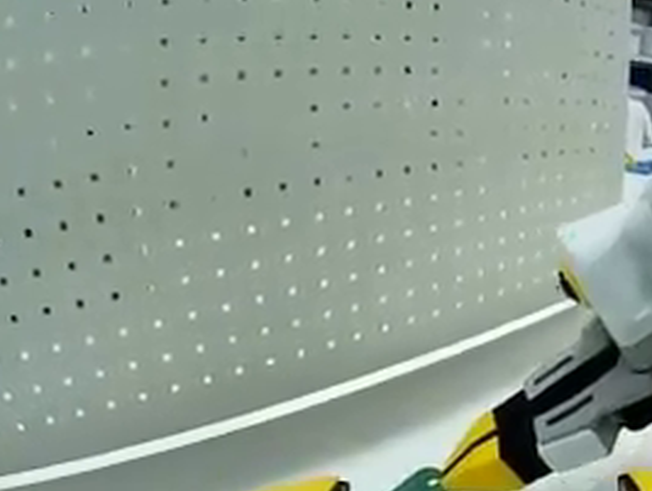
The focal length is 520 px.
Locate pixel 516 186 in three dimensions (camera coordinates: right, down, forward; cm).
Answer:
(17.3, -5.4, 44.7)

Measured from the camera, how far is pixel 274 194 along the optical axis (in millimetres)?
357

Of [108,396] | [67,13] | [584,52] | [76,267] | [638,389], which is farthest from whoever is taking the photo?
[584,52]

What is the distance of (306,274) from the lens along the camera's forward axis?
1.260ft

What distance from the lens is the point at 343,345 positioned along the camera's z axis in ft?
1.352

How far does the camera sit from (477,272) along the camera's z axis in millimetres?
453

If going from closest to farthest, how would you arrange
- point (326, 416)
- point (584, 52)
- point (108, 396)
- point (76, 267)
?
point (76, 267) → point (108, 396) → point (326, 416) → point (584, 52)

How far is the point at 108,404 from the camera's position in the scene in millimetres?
341

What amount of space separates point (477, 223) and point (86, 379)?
13.53 inches

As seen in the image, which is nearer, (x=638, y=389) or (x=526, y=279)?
(x=638, y=389)

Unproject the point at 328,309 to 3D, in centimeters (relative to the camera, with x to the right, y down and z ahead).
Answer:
(0.1, 4.9, 39.8)

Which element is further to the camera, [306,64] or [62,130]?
[306,64]

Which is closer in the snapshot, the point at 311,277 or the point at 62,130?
the point at 62,130

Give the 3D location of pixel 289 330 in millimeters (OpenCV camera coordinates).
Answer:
(-29, 64, 389)

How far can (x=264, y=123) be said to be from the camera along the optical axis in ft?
1.120

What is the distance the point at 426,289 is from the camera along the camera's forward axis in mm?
433

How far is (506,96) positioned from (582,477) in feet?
1.037

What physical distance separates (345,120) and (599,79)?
292 mm

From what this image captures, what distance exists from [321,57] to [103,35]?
151 mm

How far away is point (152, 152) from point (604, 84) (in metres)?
0.438

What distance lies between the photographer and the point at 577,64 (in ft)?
1.449

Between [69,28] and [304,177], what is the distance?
0.636 ft

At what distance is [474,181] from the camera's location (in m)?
0.425
